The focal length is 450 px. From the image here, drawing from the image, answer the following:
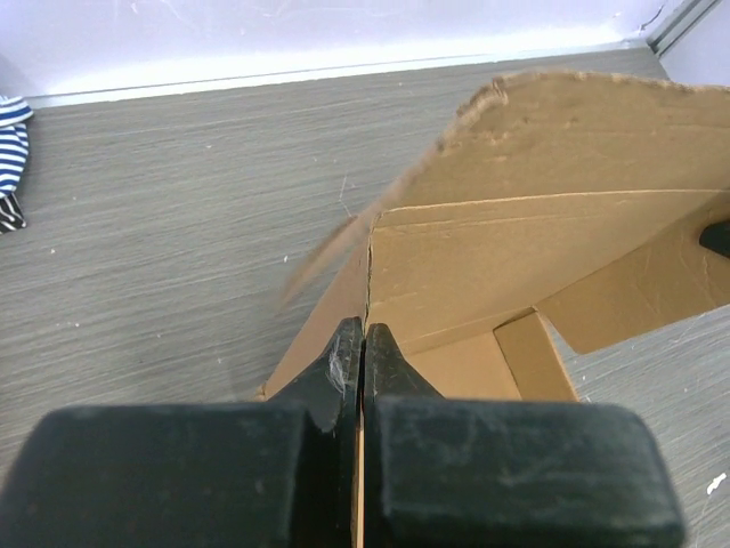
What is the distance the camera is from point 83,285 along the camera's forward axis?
383 mm

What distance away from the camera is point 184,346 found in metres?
0.38

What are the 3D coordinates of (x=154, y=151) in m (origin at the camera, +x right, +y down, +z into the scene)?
(-0.210, -0.124, 0.442)

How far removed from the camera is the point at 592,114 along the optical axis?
11.9cm

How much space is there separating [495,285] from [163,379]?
0.914ft

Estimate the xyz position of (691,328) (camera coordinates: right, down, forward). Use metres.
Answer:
(0.376, 0.060, 0.511)

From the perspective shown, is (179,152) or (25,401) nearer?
(25,401)

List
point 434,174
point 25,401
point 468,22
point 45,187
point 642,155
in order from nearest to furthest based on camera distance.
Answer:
1. point 434,174
2. point 642,155
3. point 25,401
4. point 45,187
5. point 468,22

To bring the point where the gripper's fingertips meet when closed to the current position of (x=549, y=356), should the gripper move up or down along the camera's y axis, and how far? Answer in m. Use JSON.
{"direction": "down", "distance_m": 0.055}

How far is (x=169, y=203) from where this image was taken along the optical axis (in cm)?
42.7

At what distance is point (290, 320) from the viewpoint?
412mm

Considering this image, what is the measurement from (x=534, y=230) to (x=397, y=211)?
0.274 feet

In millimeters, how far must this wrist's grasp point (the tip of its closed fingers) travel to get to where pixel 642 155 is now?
115

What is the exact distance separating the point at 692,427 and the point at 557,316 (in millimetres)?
238

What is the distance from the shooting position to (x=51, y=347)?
1.184ft

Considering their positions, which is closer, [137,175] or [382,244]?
[382,244]

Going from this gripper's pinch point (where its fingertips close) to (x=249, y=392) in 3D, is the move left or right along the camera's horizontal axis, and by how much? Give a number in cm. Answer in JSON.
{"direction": "left", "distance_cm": 9.8}

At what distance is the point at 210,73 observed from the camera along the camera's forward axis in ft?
1.60

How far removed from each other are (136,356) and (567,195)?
0.35 metres

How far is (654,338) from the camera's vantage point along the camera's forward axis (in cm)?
49.4

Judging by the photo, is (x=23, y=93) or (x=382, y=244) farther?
(x=23, y=93)

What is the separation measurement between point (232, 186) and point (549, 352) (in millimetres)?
340

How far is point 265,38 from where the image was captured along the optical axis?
0.48 meters

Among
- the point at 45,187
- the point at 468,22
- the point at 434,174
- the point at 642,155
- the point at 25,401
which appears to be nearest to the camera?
the point at 434,174

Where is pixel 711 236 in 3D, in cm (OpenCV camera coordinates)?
(20.5, -2.3, 26.3)

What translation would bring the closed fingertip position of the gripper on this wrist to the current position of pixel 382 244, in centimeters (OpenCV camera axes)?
(0.8, -2.8, 1.0)
